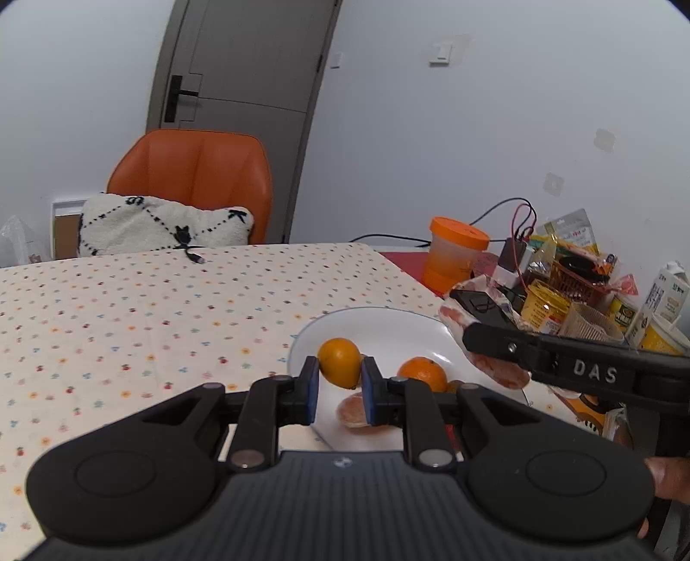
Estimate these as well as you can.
**What's nearer the camera in this picture, pixel (175, 107) or pixel (287, 263)? Format: JSON**
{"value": "pixel (287, 263)"}

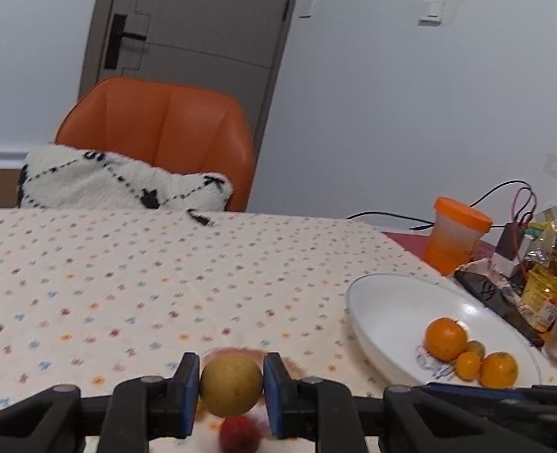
**What's nearer the camera in this picture, pixel (106, 41) or pixel (235, 256)? Format: JSON**
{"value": "pixel (235, 256)"}

